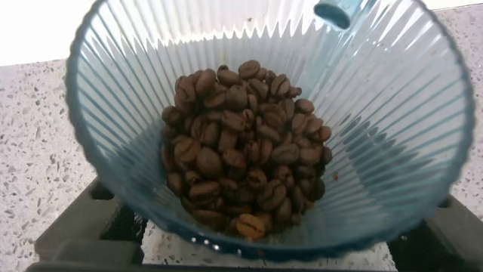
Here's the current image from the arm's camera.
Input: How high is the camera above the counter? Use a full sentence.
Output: The camera is 0.144 meters above the counter.
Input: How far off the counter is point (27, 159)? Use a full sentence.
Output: Relative to the counter, the height of point (27, 159) is 0.000 meters.
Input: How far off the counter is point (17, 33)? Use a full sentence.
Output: Point (17, 33) is 0.021 meters above the counter.
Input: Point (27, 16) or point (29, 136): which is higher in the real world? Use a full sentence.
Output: The one that's higher is point (27, 16).
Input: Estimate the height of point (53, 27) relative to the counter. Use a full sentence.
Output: Relative to the counter, the height of point (53, 27) is 0.022 meters.
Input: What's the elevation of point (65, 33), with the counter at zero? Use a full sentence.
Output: Measured up from the counter, point (65, 33) is at 0.016 meters.
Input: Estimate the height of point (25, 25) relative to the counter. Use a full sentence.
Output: Relative to the counter, the height of point (25, 25) is 0.026 meters.
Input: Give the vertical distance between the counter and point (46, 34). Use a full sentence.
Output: Point (46, 34) is 0.017 meters above the counter.
